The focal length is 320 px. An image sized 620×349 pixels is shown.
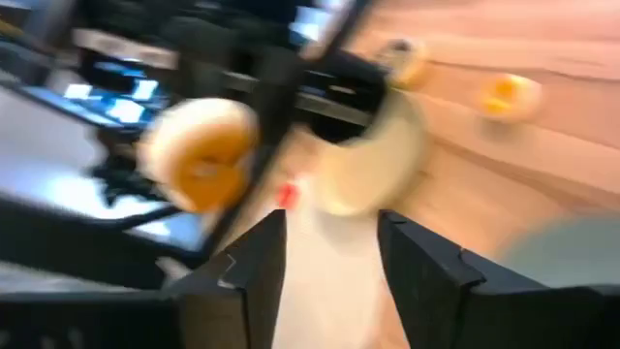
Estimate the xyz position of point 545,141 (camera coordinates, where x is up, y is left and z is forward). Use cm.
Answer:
(2.8, -21.6, 28.3)

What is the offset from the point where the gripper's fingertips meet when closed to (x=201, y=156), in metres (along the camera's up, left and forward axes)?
(0.025, 0.055, 0.021)

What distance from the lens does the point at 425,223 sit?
1.132 feet

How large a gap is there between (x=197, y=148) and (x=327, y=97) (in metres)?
0.102

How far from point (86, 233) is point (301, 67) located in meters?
0.631

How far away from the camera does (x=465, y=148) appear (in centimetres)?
34.3

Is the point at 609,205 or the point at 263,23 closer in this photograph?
the point at 263,23

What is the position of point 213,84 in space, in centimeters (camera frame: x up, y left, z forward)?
(4.4, 4.7, 15.9)

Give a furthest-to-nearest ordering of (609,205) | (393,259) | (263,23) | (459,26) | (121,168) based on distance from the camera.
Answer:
(121,168), (459,26), (609,205), (263,23), (393,259)

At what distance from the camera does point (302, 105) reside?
0.639 feet

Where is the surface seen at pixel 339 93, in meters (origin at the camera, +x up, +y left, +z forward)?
(0.051, -0.021, 0.205)

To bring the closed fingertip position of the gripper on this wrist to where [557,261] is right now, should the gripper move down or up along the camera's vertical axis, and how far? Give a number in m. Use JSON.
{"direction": "down", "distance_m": 0.048}

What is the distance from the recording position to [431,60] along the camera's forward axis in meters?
0.440

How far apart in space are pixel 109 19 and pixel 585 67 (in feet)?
1.235

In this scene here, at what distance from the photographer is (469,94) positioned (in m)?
0.368

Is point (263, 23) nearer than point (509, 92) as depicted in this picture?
Yes

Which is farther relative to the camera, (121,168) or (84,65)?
(121,168)

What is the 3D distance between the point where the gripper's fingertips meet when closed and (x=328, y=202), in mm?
352

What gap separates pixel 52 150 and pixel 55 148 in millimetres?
31

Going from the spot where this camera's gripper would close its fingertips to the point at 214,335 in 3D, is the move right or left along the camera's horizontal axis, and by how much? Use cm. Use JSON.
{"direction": "left", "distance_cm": 2.3}

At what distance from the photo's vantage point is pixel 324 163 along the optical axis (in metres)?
0.508

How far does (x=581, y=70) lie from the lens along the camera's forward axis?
0.283 meters

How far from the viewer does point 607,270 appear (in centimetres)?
21.4

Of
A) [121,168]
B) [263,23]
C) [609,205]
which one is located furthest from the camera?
[121,168]

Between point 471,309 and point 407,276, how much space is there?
0.027m

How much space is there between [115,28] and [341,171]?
14.26 inches

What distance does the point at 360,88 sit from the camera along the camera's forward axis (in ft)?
0.669
